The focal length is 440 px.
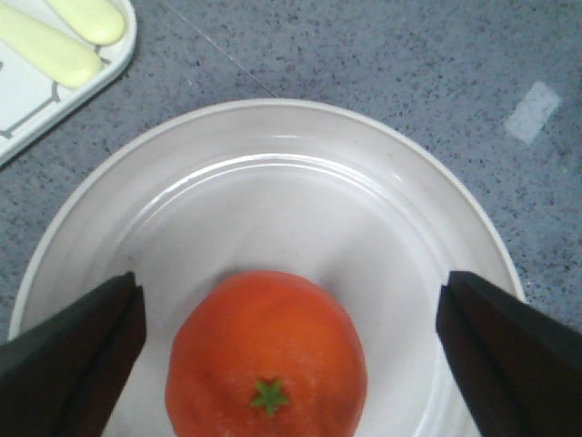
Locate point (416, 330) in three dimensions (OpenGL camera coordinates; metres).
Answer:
(0.057, -0.060, -0.205)

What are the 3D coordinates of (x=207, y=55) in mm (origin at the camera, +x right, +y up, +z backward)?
(-44, 74, -233)

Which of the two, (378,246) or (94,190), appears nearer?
(94,190)

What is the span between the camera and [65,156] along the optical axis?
0.21 metres

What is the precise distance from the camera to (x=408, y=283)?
21.1cm

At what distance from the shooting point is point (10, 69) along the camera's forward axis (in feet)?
0.69

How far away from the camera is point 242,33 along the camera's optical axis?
0.24 meters

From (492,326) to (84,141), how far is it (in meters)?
0.19

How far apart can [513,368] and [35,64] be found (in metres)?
0.23

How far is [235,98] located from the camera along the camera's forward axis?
0.748 ft

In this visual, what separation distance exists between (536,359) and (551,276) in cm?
17.6

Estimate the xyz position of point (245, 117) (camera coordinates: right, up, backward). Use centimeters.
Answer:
(-2.0, 3.5, -19.6)

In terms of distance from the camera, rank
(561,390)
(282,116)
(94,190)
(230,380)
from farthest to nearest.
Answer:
(282,116) > (94,190) > (230,380) > (561,390)

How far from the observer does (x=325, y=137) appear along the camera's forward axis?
0.21 meters

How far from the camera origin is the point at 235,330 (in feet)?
0.46

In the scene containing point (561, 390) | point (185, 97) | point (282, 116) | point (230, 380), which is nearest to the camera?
point (561, 390)

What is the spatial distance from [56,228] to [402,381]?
156mm

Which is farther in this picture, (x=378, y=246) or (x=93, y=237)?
(x=378, y=246)

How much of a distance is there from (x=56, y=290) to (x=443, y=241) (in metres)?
0.17

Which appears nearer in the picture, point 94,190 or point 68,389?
point 68,389

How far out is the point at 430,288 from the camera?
0.694ft

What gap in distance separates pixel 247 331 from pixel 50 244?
8.8cm

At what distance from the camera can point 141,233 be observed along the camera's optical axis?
0.657 ft
